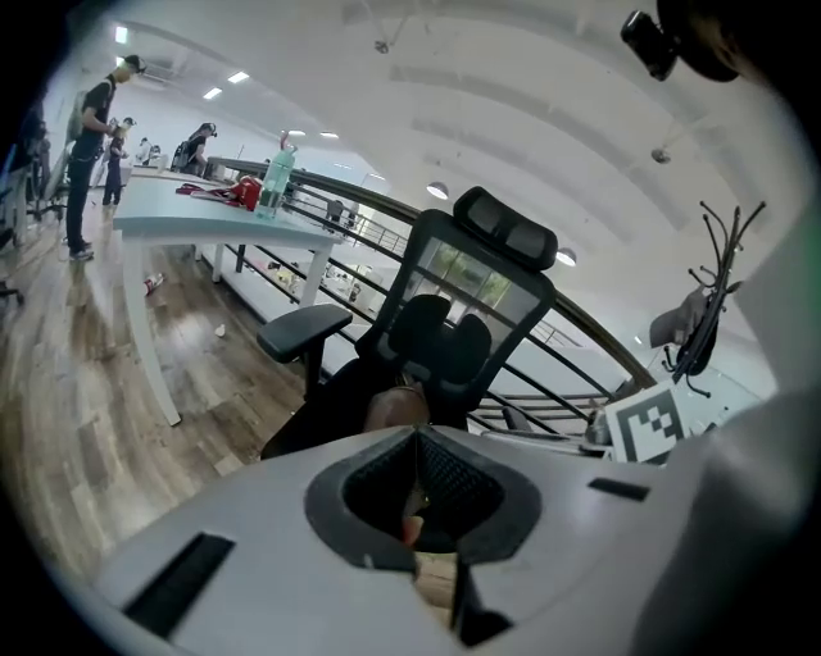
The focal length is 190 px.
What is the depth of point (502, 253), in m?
0.539
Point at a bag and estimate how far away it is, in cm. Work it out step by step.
Location: (395, 406)
Edges: (367, 410), (426, 403)
Apparent size = sqrt((426 - 367)^2 + (410 - 403)^2) = 59 px
True size: about 14.1 cm
Distance from the camera = focal length * true size / apparent size = 190 * 14.1 / 59 = 45.4 cm
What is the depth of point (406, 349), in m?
0.605
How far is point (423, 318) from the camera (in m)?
0.586
